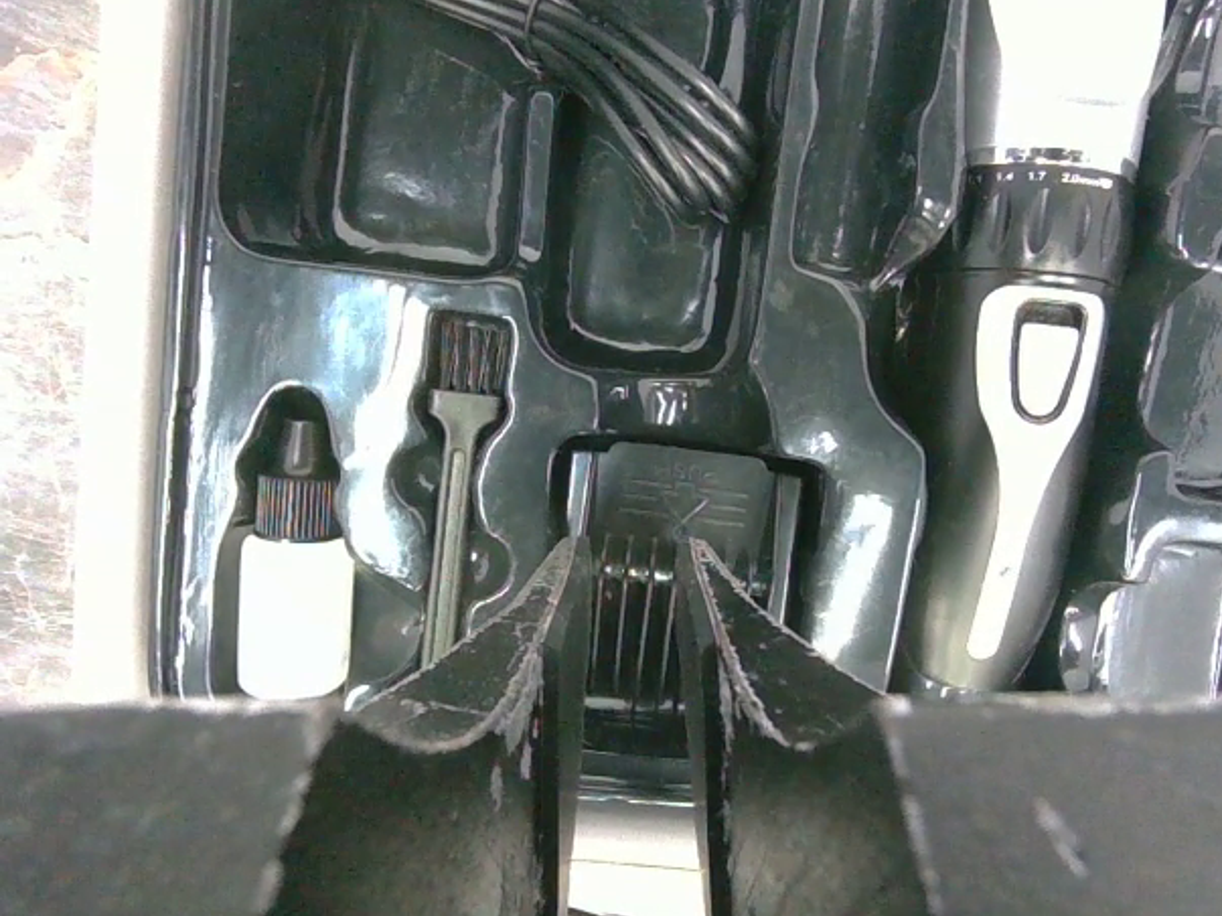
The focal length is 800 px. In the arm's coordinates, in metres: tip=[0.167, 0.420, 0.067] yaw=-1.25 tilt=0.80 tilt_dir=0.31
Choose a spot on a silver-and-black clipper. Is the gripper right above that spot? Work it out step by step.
Silver-and-black clipper: pixel (1064, 31)
Going straight down, the gripper lands at: (634, 556)
Gap right in the picture ≈ 0.084 m
Gap up in the picture ≈ 0.100 m
Picture right, in the arm's axes = (cos(yaw), sin(yaw)) = (cos(-1.25), sin(-1.25)) = (0.315, -0.949)
Picture up, in the arm's axes = (-sin(yaw), cos(yaw)) = (0.949, 0.315)
Move = gap right × picture right + gap up × picture up = 0.084 × (0.315, -0.949) + 0.100 × (0.949, 0.315) = (0.121, -0.048) m
Goal = tip + move = (0.167, 0.420) + (0.121, -0.048) = (0.288, 0.372) m
Distance to move = √(0.121² + (-0.048)²) = 0.130 m
Lined up (within 0.02 m)? 0.130 ≥ 0.02, so no
